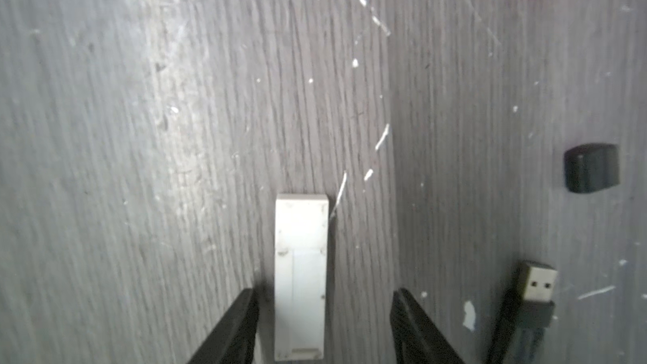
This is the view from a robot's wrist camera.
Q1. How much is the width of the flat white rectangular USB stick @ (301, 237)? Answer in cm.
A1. roughly 2 cm

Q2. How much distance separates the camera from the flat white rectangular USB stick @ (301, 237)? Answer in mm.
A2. roughly 89 mm

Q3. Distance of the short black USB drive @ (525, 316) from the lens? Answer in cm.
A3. roughly 10 cm

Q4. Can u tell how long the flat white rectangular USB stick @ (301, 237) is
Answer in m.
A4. roughly 0.06 m

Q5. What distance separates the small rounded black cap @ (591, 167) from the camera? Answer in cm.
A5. roughly 10 cm

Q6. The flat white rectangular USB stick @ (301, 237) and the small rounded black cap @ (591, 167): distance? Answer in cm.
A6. roughly 11 cm

